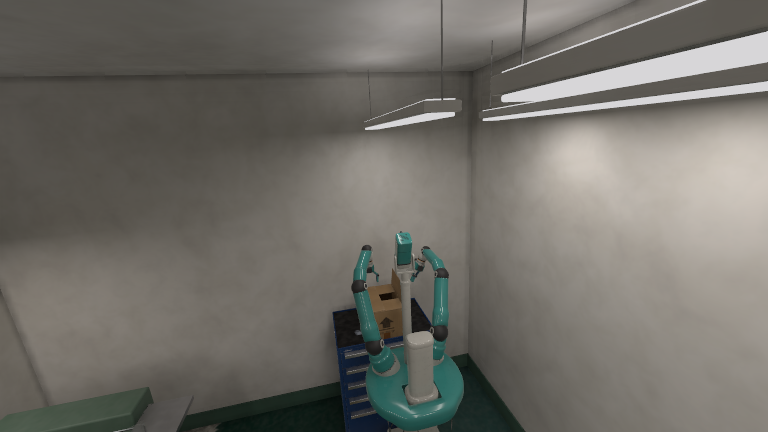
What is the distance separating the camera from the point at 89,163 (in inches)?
75.44

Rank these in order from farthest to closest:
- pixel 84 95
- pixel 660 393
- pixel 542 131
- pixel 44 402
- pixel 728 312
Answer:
pixel 44 402 > pixel 84 95 > pixel 542 131 > pixel 660 393 > pixel 728 312

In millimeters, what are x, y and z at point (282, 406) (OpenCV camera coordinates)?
(-886, 1664, 2636)

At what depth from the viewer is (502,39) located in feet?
5.127

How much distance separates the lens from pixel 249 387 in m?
2.535

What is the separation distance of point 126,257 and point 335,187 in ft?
4.976

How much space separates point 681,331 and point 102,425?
109.32 inches

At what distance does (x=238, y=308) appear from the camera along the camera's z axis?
2.354 meters

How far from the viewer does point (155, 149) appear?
1.979 metres

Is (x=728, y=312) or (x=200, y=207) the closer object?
(x=728, y=312)

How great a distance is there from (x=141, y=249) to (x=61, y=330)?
2.623ft

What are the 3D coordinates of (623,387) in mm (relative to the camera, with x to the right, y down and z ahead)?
(1100, 788, 1386)

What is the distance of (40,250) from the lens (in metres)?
1.967

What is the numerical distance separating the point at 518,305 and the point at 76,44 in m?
2.740

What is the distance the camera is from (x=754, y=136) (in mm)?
888

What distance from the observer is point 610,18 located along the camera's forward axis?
1260mm

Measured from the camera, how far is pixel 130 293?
2152 mm

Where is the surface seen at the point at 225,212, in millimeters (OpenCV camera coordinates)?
(-1138, -25, 2167)

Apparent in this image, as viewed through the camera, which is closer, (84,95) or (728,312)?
(728,312)

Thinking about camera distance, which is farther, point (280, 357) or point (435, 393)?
point (280, 357)

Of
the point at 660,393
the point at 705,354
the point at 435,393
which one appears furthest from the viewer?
the point at 435,393

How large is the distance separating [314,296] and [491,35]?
2141mm

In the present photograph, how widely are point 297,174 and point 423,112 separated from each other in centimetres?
147.2
